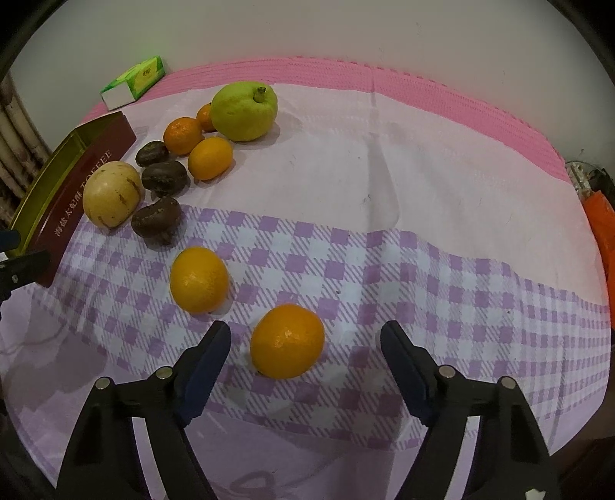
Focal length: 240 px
**What's the depth to the spot at <167, 204>?**
0.142 m

**Camera-to-spot at <363, 287> range?**
0.146 m

**From the camera's point of view, which is nearer: the spot at <445, 185> or the spot at <232, 382>?**
the spot at <232, 382>

**What's the camera's distance to the spot at <274, 294>?**
0.144 m

**The spot at <389, 238> from the spot at <401, 371>, distance?**
0.094 m

